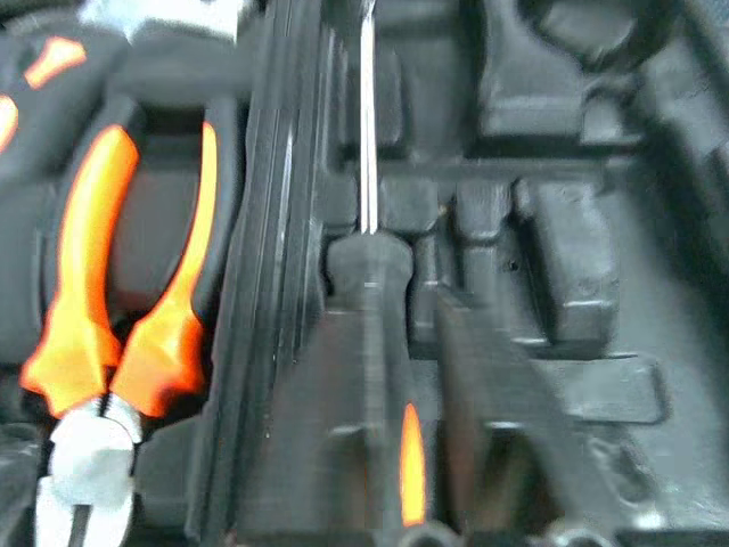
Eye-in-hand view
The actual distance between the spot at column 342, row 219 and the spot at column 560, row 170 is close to 7.8cm.
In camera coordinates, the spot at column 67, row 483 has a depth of 10.0cm.
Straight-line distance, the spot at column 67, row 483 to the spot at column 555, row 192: 14.5cm.
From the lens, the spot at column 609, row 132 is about 15.0cm away.
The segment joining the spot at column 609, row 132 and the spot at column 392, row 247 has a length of 9.1cm.
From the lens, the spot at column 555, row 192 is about 13.0cm away.
